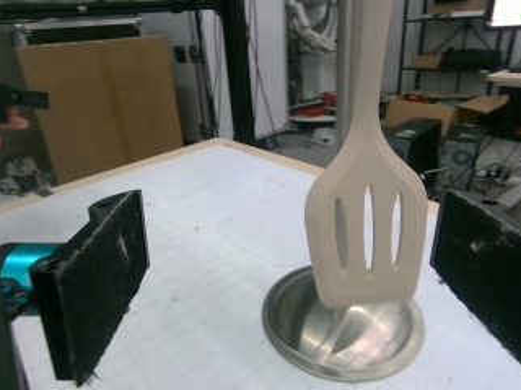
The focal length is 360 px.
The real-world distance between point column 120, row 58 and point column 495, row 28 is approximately 1.8 m.
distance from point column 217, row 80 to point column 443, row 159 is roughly 1.2 m
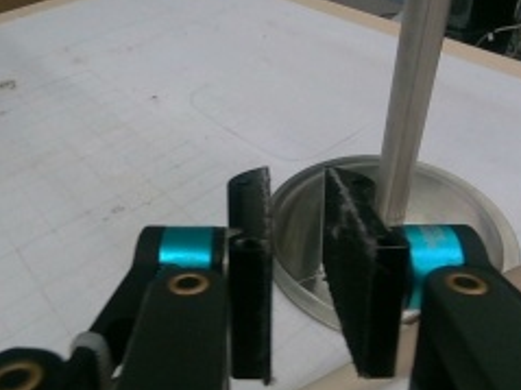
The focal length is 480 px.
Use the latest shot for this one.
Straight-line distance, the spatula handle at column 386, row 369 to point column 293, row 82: 0.4 m.
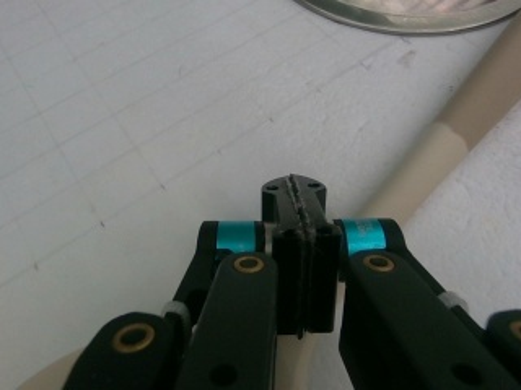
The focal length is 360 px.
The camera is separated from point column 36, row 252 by 0.1 m.
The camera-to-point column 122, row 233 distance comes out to 0.1 m.
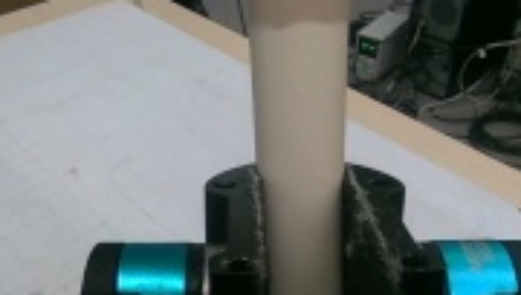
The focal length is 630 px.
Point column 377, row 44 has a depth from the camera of 1.9 m.
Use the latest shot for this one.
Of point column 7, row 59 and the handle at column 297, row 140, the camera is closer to the handle at column 297, row 140.
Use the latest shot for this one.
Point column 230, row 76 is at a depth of 0.7 m.
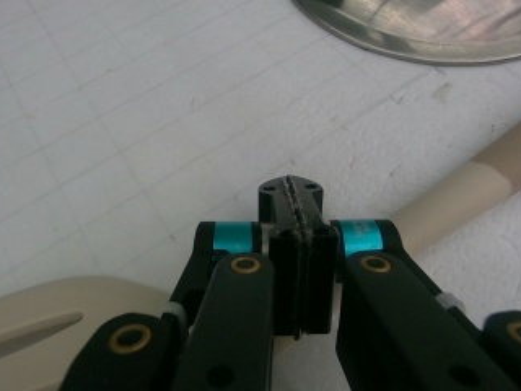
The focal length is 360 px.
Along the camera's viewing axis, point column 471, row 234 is 0.1 m out.
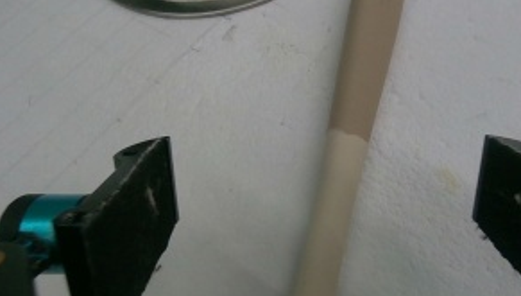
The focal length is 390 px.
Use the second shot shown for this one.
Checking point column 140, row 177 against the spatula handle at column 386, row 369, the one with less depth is the spatula handle at column 386, row 369.
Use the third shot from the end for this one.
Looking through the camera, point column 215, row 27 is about 0.8 m away.
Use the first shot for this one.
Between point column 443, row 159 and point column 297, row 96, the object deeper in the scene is point column 297, row 96.
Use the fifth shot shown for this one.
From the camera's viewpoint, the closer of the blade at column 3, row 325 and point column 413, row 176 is the blade at column 3, row 325.
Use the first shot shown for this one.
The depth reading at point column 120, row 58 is 1.9 m.
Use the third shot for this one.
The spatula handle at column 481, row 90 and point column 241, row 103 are 0.1 m apart.
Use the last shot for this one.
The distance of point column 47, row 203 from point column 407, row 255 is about 0.1 m.
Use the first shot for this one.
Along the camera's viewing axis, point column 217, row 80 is 1.8 m out.
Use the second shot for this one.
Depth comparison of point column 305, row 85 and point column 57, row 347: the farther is point column 305, row 85.
